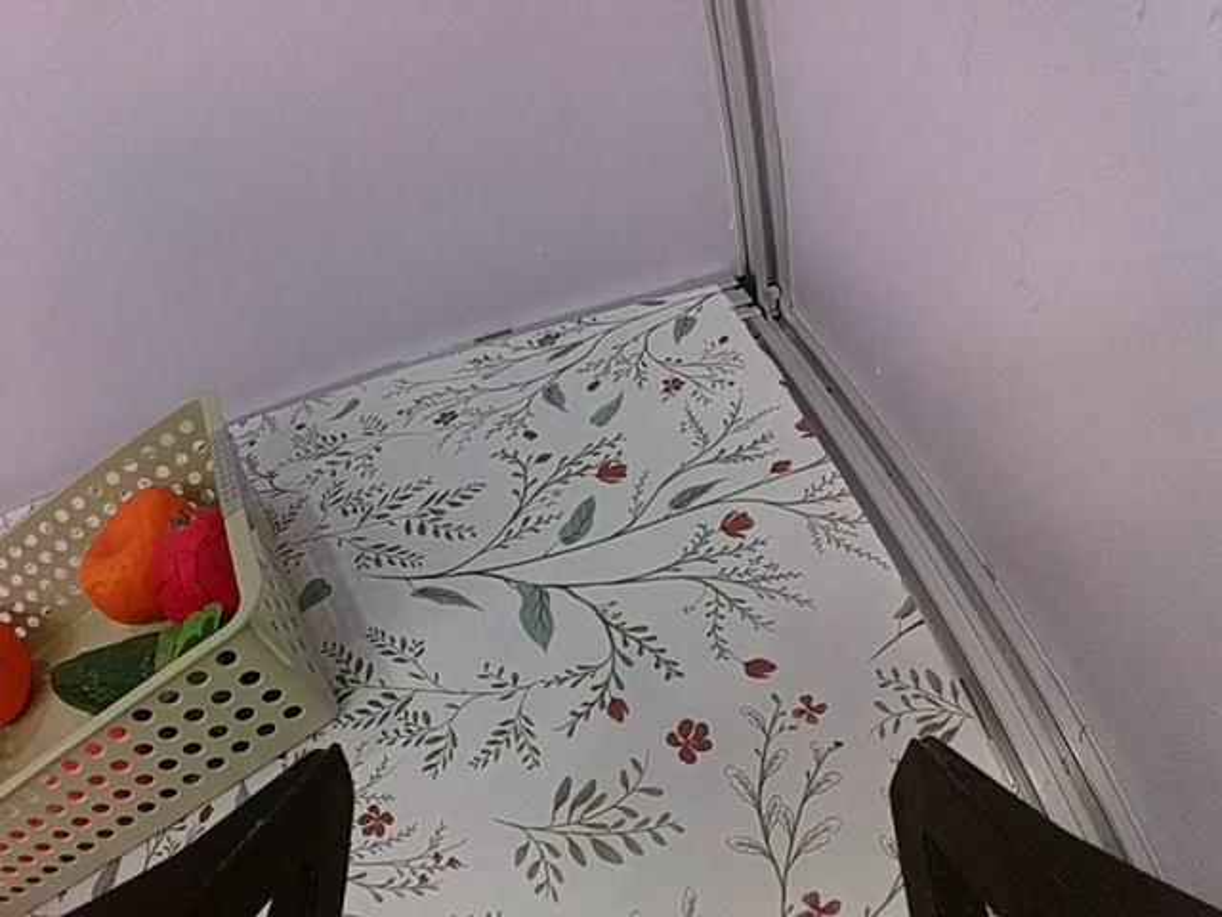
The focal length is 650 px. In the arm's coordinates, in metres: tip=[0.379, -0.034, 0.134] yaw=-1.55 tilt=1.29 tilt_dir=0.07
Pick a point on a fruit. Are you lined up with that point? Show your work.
Fruit: pixel (121, 558)
Spot straight below the gripper: (695, 902)
Offset right in the picture: about -0.280 m
Offset up in the picture: about 0.136 m
Picture right, in the arm's axes = (cos(yaw), sin(yaw)) = (cos(-1.55), sin(-1.55)) = (0.021, -1.000)
Picture up, in the arm's axes = (-sin(yaw), cos(yaw)) = (1.000, 0.021)
Move = offset right * picture right + offset up * picture up = -0.280 * (0.021, -1.000) + 0.136 * (1.000, 0.021) = (0.130, 0.283) m
New position = tip + move = (0.379, -0.034) + (0.130, 0.283) = (0.509, 0.249) m
Distance to move = sqrt(0.130^2 + 0.283^2) = 0.311 m
Lined up (within 0.02 m)? 0.311 >= 0.02, so no
